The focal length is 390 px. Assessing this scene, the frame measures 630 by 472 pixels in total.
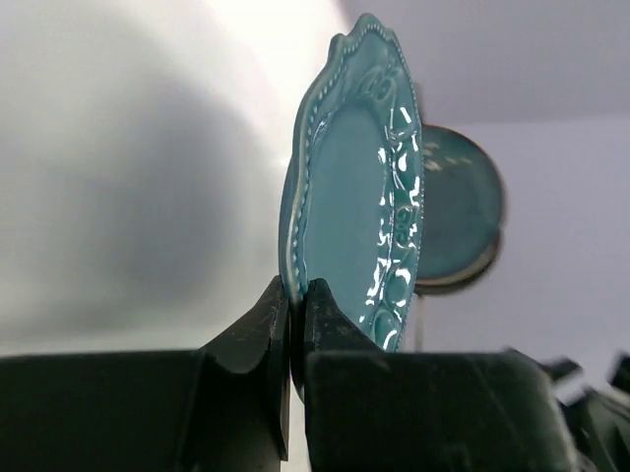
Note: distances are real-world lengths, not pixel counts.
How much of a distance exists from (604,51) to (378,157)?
633 mm

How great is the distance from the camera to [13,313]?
14.7 cm

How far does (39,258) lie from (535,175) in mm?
898

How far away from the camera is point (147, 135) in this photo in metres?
0.211

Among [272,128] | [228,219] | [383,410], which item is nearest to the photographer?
[383,410]

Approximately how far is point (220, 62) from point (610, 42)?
0.641 meters

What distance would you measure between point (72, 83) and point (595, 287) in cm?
88.3

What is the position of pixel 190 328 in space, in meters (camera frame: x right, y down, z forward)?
(-0.083, 0.057, 0.251)

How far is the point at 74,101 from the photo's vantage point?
0.169 meters

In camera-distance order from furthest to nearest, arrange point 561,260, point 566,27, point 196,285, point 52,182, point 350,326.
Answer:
point 561,260 > point 566,27 > point 196,285 > point 52,182 > point 350,326

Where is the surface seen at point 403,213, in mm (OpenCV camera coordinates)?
(58, -19, 264)

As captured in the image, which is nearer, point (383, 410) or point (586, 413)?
point (383, 410)

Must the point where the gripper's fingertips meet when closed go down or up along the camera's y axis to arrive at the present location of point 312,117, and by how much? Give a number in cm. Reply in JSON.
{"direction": "up", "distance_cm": 5.8}

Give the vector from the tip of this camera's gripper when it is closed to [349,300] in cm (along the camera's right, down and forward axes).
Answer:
(2.3, 1.5, 5.9)

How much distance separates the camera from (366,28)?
158 mm

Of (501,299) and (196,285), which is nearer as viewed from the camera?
(196,285)

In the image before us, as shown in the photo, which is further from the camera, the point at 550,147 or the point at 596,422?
the point at 550,147

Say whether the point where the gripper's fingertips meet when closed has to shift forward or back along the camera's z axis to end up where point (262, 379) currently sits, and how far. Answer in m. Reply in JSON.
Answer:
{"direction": "back", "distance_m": 0.076}

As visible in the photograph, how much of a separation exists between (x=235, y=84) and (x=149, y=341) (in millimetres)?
198

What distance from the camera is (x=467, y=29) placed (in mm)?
596

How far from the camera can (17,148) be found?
0.147 m

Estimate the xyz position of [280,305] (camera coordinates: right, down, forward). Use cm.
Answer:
(-1.1, 1.8, 11.2)

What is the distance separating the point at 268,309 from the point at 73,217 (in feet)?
0.386

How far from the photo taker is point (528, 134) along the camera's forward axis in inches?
33.25

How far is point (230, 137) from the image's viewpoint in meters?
0.290

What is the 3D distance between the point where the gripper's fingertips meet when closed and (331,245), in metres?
0.036

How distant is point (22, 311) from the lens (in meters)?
0.150
